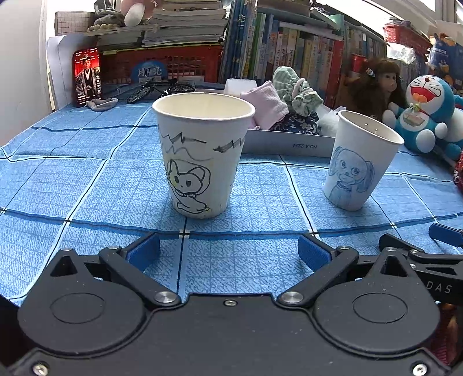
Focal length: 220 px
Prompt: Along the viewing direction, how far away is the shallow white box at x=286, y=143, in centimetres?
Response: 27 centimetres.

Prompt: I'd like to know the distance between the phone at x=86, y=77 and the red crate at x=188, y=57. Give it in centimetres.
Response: 27 centimetres.

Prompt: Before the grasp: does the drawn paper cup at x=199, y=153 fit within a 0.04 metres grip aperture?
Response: No.

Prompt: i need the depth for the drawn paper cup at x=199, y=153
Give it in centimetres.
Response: 14 centimetres.

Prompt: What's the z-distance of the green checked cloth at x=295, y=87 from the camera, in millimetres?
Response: 296 millimetres.

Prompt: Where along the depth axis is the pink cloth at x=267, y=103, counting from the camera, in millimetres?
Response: 287 millimetres.

